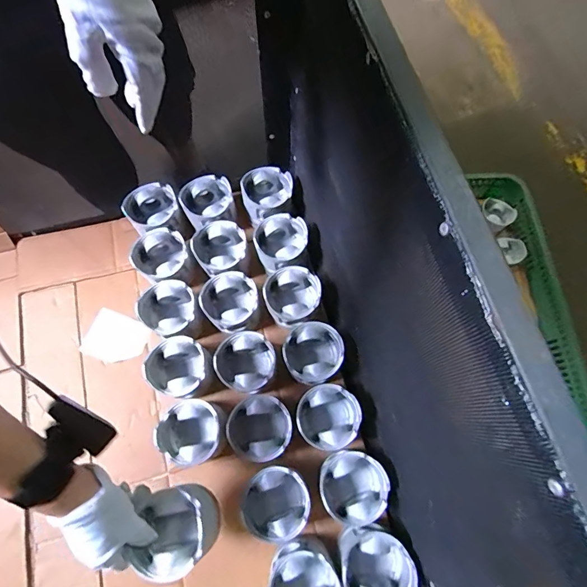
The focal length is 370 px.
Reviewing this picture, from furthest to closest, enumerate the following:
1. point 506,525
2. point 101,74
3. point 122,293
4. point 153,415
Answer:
point 122,293, point 153,415, point 101,74, point 506,525

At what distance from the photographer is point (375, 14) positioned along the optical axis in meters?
0.292

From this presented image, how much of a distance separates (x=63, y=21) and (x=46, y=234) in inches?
20.27

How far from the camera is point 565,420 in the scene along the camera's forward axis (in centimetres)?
19.0

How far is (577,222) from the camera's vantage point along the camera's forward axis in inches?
42.87

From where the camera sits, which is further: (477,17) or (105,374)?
(477,17)

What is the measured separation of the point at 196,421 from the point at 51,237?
457mm

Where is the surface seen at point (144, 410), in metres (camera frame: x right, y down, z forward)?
(-0.251, 0.197, 0.629)

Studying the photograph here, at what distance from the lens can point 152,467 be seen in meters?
0.595

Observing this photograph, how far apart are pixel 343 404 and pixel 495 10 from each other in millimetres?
1241

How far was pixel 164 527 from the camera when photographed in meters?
0.474

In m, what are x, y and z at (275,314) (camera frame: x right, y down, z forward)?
(-0.029, 0.034, 0.610)

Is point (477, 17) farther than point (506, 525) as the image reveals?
Yes

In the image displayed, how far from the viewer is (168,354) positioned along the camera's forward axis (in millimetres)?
586

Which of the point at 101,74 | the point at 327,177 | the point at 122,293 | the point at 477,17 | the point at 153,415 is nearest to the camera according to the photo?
the point at 101,74

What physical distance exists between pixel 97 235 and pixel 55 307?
155mm

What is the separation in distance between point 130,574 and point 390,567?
0.375 m

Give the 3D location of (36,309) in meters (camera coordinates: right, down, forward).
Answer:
(-0.462, 0.029, 0.671)

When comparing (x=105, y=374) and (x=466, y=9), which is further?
(x=466, y=9)

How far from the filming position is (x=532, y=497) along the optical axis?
215 mm

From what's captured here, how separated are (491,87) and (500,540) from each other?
1.296 m

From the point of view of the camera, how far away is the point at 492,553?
0.286 metres

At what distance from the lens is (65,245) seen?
0.719 meters
